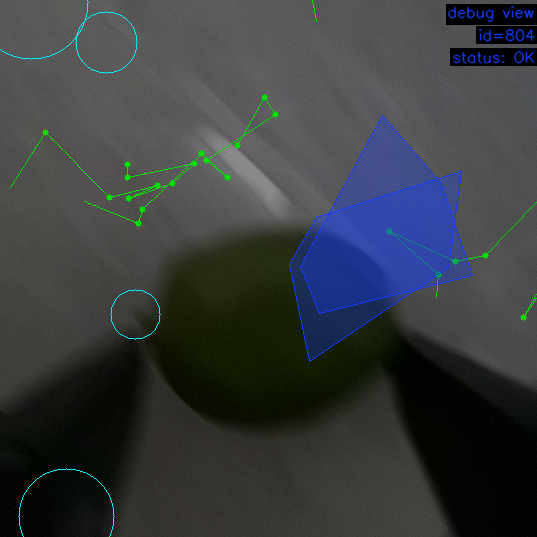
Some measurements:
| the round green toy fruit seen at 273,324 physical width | 50 mm. |
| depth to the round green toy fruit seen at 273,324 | 92 mm. |
